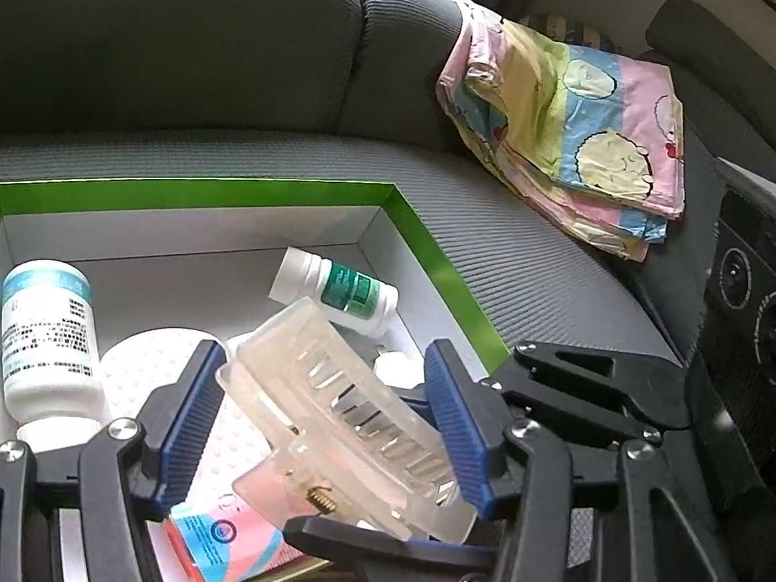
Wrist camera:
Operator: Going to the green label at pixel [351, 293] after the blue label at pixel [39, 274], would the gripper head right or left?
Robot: Right.
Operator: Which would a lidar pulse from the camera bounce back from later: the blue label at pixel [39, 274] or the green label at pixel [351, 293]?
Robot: The green label.
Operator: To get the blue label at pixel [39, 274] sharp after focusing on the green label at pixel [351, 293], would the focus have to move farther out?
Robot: No.
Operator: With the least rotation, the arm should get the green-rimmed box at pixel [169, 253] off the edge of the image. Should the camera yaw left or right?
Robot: Right.
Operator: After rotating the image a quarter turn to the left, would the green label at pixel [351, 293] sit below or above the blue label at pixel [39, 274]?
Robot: Above.
